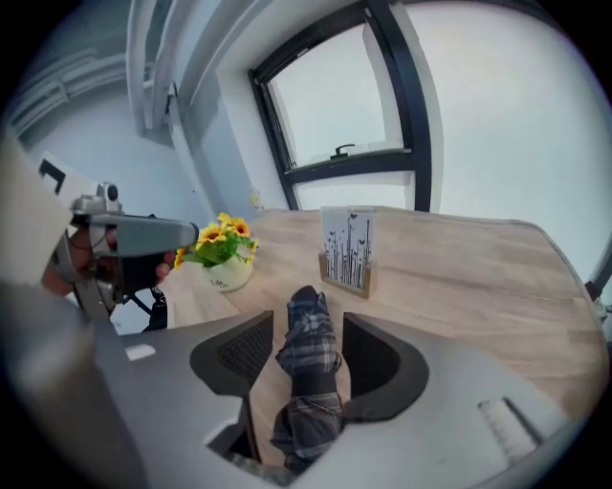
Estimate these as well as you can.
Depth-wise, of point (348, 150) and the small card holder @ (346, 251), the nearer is the small card holder @ (346, 251).
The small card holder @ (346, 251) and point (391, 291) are ten centimetres apart.
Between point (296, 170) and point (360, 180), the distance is forty-six centimetres.
